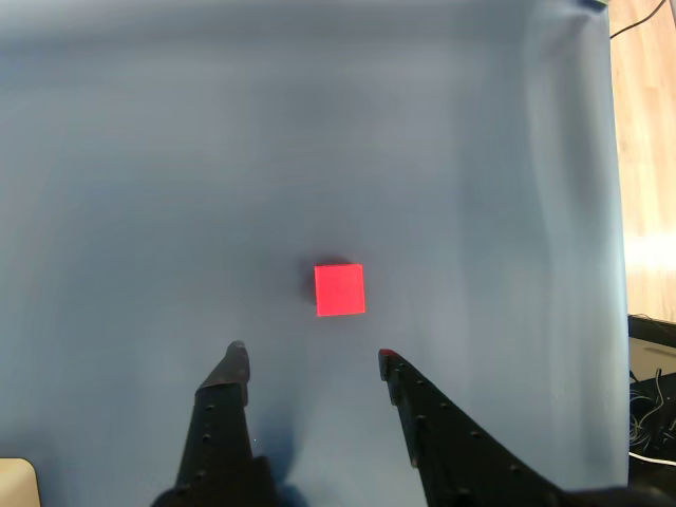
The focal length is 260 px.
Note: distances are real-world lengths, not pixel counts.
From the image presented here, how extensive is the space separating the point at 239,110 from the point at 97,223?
4.71 inches

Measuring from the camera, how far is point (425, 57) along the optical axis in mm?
201

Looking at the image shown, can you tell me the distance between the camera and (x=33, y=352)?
0.159 m

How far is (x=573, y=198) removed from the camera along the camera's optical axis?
212 millimetres

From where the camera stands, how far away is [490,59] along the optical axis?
20.7 centimetres

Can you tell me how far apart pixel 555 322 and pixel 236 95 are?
0.297m

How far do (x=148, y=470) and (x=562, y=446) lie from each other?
30.4 centimetres

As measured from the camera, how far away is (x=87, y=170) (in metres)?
0.168

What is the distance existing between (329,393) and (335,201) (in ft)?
0.445

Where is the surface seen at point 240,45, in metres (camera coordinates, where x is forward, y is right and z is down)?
(0.184, -0.064, -0.148)

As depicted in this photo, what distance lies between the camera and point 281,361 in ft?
0.584

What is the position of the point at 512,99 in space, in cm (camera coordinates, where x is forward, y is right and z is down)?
(20.8, 14.7, -12.4)

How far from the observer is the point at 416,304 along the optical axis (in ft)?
0.632

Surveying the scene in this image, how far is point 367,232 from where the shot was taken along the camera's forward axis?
190 millimetres
